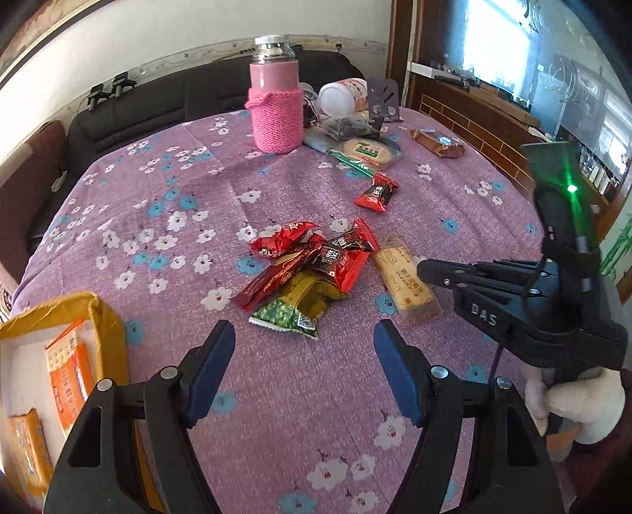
Measured from the camera, the closer of pixel [124, 178] and pixel [318, 55] is pixel [124, 178].
Comparing pixel [343, 457] with pixel [491, 302], the nearer to the camera is pixel [491, 302].
Relative to the camera, pixel [167, 248] sits at a depth of 9.0in.
